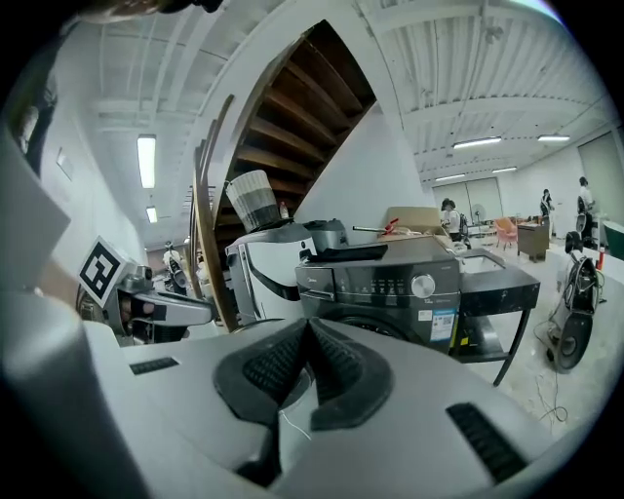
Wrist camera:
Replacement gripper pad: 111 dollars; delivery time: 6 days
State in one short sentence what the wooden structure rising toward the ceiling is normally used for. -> It is a staircase, used for walking between floors.
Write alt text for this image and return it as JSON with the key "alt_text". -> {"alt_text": "Wide-angle gripper camera view of a white-walled room with a wooden staircase, appliances and robotic equipment"}
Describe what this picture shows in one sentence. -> A fisheye view over a gripper's dark jaws shows a bright indoor workspace with a dark front-loading appliance, a wooden staircase, robotic equipment and a few people in the background.
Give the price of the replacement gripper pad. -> 111 dollars
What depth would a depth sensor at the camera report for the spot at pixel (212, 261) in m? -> 1.50 m.
